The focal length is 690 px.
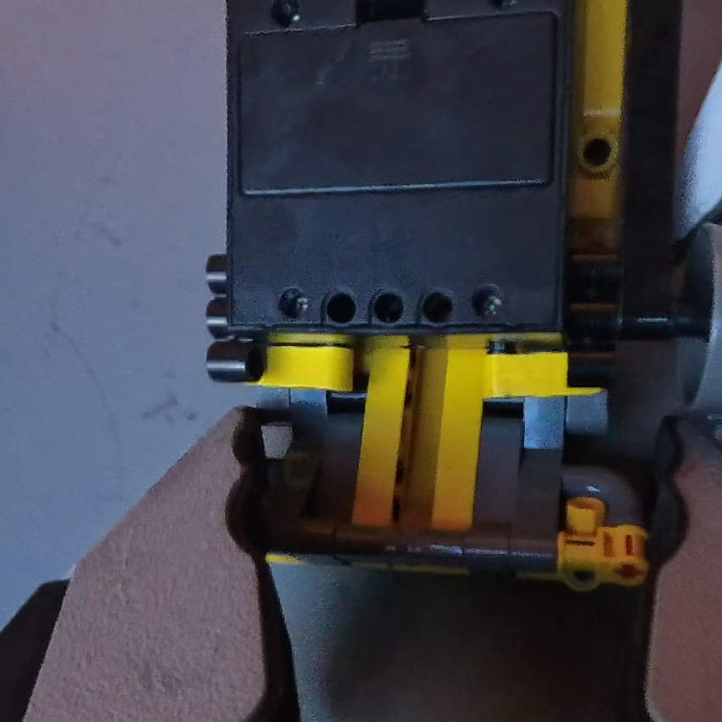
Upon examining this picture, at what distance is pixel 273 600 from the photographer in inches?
3.42

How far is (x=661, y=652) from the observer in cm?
7.0

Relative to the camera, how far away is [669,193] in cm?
10.8

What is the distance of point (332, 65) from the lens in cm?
11.6

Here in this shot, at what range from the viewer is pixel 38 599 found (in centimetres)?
8.8

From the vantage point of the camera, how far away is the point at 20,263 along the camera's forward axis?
0.194 m

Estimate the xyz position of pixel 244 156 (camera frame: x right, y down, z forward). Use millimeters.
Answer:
(-17, -30, 120)

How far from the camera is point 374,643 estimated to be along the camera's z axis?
0.453 feet

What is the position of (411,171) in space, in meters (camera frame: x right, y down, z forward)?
(0.009, -0.027, 0.110)

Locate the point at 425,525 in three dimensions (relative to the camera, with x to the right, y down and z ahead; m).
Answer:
(0.012, 0.031, 0.121)

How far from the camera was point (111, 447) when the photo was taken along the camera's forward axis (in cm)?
16.9

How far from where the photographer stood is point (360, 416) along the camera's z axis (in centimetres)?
13.1
